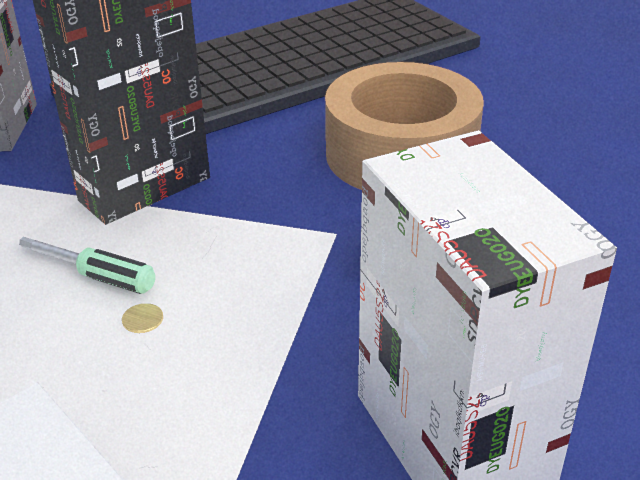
Input: camera-to-coin located at (x=142, y=318) minus camera-to-box located at (x=474, y=311)?
Output: Approximately 19.6 centimetres.
Input: Please report how much more distance separates the camera from pixel (x=527, y=33) than from the screwdriver located at (x=101, y=265).
Output: 29.3 centimetres behind.
Input: Pixel (x=480, y=438) vs pixel (x=592, y=211): is the first one farther from the camera?
Output: No.
Input: please estimate depth for pixel (x=570, y=359)
Output: Somewhere near 35.0 centimetres.
Input: In this picture, how far from the camera is pixel (x=557, y=444)?
Output: It's 38.5 centimetres away.
Input: Tell me how far into the scene pixel (x=497, y=369) sits, measured from the camera.
Output: Roughly 33.2 centimetres.
